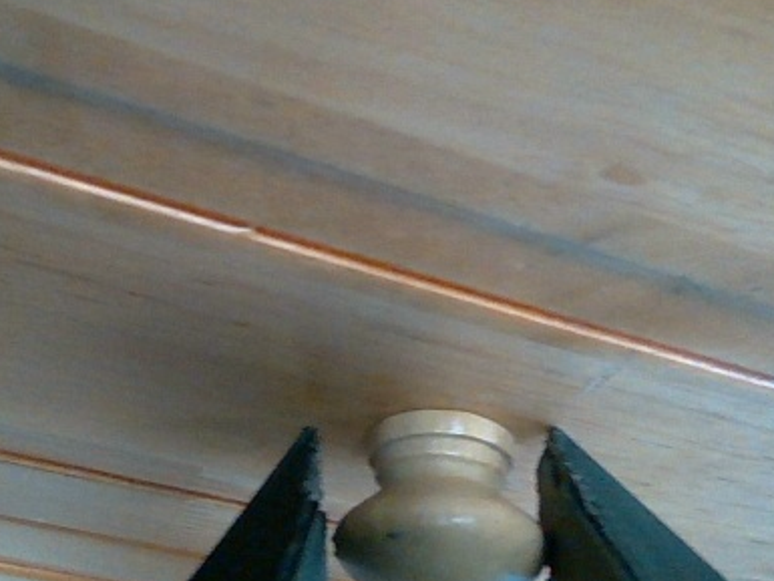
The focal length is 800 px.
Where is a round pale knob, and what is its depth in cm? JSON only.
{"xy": [443, 535], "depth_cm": 8.4}
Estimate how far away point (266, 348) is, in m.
0.085
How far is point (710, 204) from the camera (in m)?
0.066
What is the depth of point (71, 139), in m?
0.063
